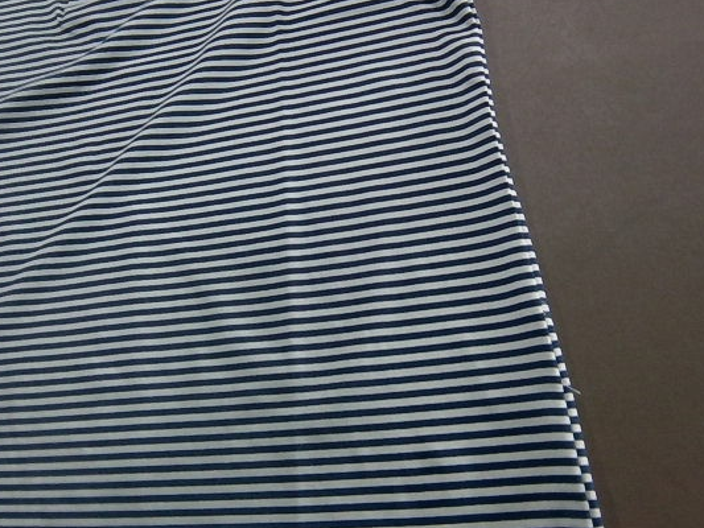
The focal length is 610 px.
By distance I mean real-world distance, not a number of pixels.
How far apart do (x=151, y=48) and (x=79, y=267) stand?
141 mm

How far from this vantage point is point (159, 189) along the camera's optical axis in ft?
1.087

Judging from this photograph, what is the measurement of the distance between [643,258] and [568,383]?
0.066m

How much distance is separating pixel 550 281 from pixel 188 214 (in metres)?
0.185

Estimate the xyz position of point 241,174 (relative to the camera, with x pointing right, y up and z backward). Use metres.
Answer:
(-0.059, 0.047, -0.323)

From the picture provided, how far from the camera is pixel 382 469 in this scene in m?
0.259

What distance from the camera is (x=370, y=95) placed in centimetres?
32.2

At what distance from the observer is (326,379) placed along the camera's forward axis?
277mm

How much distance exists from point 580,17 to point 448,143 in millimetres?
96

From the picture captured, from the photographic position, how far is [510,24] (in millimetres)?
319

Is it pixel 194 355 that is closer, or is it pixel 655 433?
pixel 655 433

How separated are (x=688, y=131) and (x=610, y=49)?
0.186ft

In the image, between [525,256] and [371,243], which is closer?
[525,256]

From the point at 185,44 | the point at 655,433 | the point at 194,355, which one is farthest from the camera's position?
the point at 185,44

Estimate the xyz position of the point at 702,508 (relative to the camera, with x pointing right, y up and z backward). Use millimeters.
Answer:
(132, -92, -232)

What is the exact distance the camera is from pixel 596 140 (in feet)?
0.946

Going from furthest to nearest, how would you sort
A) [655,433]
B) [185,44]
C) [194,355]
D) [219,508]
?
[185,44] → [194,355] → [219,508] → [655,433]

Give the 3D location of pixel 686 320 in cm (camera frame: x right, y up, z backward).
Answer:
(13.8, -2.3, -25.5)

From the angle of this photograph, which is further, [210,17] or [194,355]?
[210,17]

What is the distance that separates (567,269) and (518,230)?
0.027m

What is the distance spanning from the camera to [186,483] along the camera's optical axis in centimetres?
27.5

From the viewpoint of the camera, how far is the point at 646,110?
0.288 m

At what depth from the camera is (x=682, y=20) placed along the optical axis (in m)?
0.299
